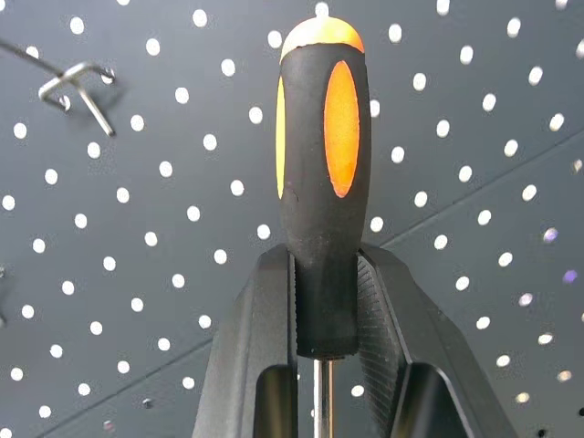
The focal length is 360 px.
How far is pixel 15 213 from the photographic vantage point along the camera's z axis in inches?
6.54

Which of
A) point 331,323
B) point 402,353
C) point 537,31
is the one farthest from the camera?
point 537,31

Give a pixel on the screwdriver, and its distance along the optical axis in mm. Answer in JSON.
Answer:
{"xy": [325, 164], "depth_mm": 81}

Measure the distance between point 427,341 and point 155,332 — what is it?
0.146 metres

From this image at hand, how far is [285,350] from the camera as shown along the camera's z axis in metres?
0.061

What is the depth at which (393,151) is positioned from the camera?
0.159m

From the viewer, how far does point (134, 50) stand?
0.156 metres

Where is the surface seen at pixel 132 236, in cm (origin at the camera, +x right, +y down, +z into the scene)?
(-7.3, 0.7, 16.6)

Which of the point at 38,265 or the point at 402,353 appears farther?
the point at 38,265

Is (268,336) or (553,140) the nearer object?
(268,336)

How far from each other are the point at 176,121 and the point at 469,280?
15.1 centimetres

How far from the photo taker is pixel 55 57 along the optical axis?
0.510 ft

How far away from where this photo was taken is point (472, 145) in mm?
158

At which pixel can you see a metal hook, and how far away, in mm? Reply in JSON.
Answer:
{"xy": [78, 87], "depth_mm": 157}

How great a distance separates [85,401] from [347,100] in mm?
195

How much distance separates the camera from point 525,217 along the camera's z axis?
16.2 centimetres

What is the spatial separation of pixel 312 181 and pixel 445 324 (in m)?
0.040

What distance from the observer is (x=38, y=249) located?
16.8cm

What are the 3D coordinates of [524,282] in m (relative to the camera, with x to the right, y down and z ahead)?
(0.109, 0.029, 0.167)
